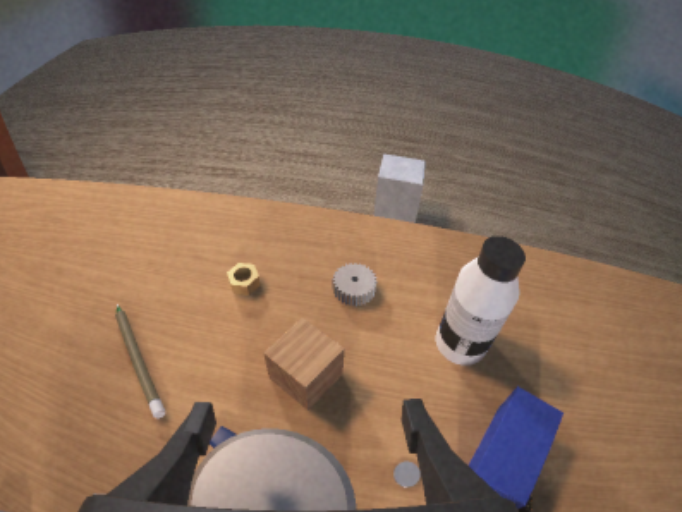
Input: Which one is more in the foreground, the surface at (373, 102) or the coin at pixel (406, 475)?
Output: the coin at pixel (406, 475)
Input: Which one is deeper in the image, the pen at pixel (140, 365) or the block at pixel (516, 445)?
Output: the pen
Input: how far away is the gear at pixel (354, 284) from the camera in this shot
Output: 353 millimetres
